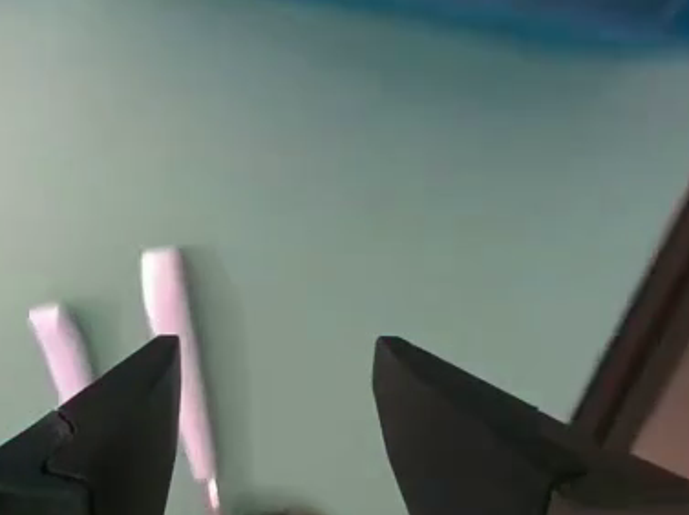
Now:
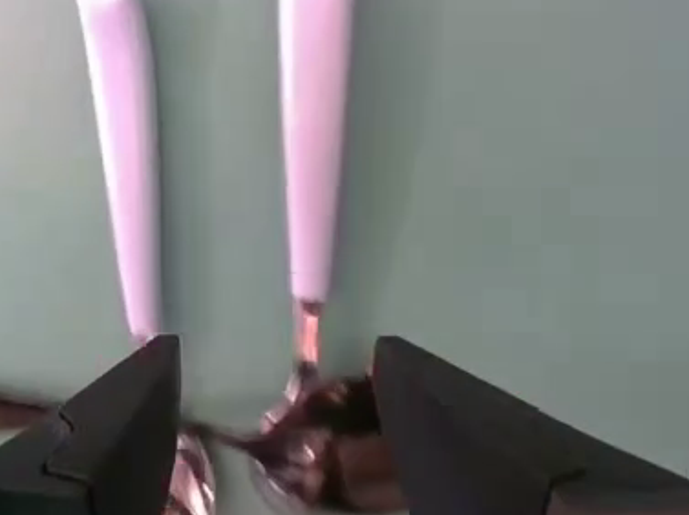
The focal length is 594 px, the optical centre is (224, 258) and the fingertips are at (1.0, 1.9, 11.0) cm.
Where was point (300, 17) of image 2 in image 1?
[161, 317]
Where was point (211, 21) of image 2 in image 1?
[114, 319]
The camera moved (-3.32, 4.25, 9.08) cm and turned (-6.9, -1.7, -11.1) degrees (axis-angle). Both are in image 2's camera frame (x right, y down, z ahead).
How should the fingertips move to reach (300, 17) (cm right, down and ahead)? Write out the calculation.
In image 1: (161, 317)
Lens distortion: small
With the camera's turn undone = (161, 317) rotated by (6.9, 1.7, 11.1) degrees = (176, 234)
Parallax in y = 234 − 17 = 217 px
Pixels from centre = 234 − 258 = -24 px
Depth = (focal length × move down − pixels from centre × move ahead) ÷ parallax = (594 × 4.25 − (-24) × 9.08) ÷ 217 = (2524.5 − (-217.92)) ÷ 217 = 2742.42 ÷ 217 = 12.6 cm
Right of the camera = (x − centre x) × depth ÷ focal length = (300 − 224) × 12.6 ÷ 594 = 1.6 cm
Down from the camera = (y − centre y) × depth ÷ focal length = (17 − 258) × 12.6 ÷ 594 = -5.1 cm
Offset = (right, down, depth) − fingertips = (1.6, -5.1, 12.6) − (1.0, 1.9, 11.0) = (0.6, -7.0, 1.6) cm
Would closing now pinch that exact spot? no
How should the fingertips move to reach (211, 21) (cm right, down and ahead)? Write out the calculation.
In image 1: (114, 319)
Lens distortion: small
With the camera's turn undone = (114, 319) rotated by (6.9, 1.7, 11.1) degrees = (130, 227)
Parallax in y = 227 − 21 = 206 px
Pixels from centre = 227 − 258 = -31 px
Depth = (focal length × move down − pixels from centre × move ahead) ÷ parallax = (594 × 4.25 − (-31) × 9.08) ÷ 206 = (2524.5 − (-281.48)) ÷ 206 = 2805.98 ÷ 206 = 13.6 cm
Right of the camera = (x − centre x) × depth ÷ focal length = (211 − 224) × 13.6 ÷ 594 = -0.3 cm
Down from the camera = (y − centre y) × depth ÷ focal length = (21 − 258) × 13.6 ÷ 594 = -5.4 cm
Offset = (right, down, depth) − fingertips = (-0.3, -5.4, 13.6) − (1.0, 1.9, 11.0) = (-1.3, -7.3, 2.6) cm
Would closing now pinch that exact spot? no
